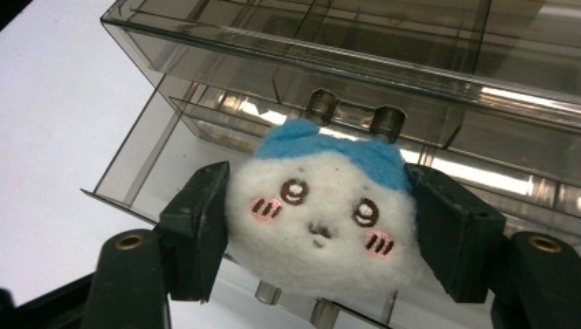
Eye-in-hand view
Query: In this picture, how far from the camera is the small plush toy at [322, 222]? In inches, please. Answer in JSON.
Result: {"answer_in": 2.8}
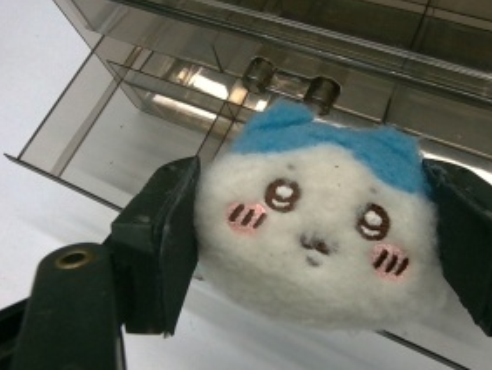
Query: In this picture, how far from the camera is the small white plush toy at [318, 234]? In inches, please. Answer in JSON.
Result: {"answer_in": 2.7}
